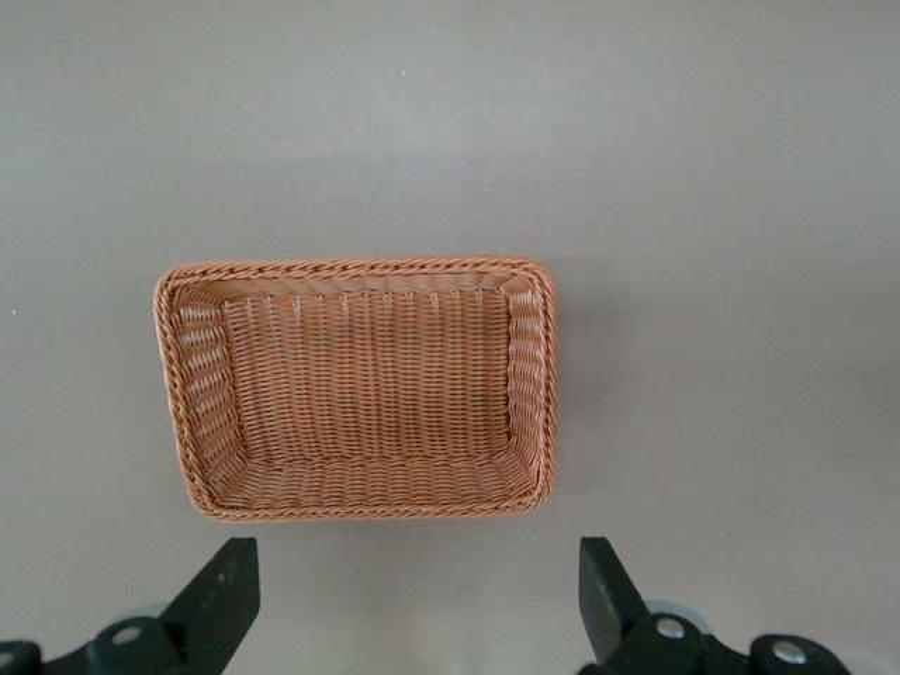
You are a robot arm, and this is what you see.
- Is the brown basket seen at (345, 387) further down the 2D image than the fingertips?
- no
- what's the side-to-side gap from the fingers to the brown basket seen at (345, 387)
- left 0.098 m
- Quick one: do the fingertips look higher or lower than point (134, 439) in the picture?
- lower
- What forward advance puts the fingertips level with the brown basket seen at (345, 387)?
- 0.375 m
